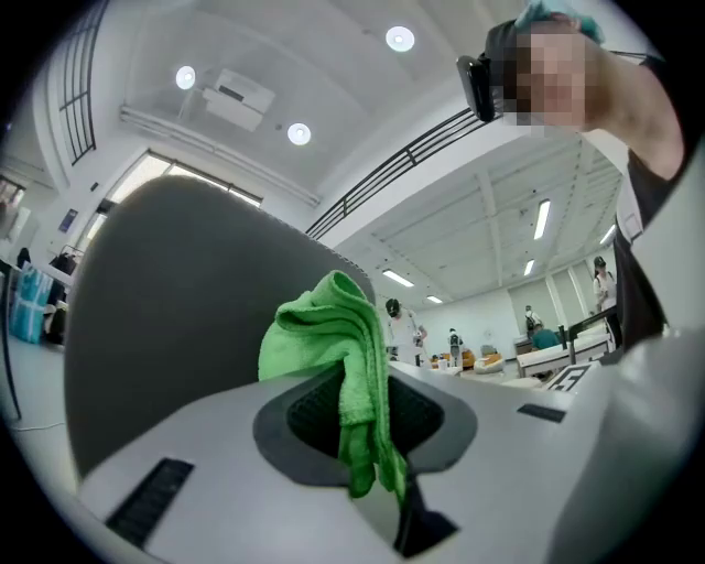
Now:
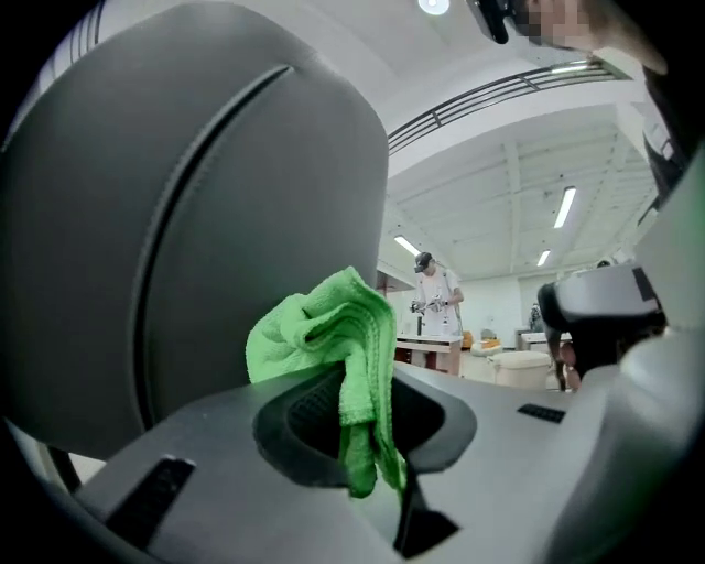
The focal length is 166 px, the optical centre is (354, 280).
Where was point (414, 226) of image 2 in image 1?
[401, 258]
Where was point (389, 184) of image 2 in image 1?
[373, 225]
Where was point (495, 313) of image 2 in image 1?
[491, 327]
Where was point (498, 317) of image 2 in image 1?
[495, 331]
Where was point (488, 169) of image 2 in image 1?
[464, 198]
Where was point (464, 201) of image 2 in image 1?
[445, 230]
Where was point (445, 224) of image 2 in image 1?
[430, 252]
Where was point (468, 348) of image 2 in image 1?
[471, 367]
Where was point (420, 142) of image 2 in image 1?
[398, 182]
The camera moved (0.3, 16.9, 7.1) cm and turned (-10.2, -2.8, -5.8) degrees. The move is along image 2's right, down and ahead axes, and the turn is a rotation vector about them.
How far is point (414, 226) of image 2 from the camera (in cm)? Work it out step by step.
Same point in image 1: (401, 258)
Lens distortion: small
With the camera's turn undone = (401, 258) rotated by (10.2, 2.8, 5.8) degrees = (416, 232)
Parallax in y = 232 - 226 = 6 px, too small to triangulate
Depth ≈ 330.3 cm
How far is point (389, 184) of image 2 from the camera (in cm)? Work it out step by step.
Same point in image 1: (373, 225)
Lens distortion: too large to triangulate
Depth ≈ 214.4 cm
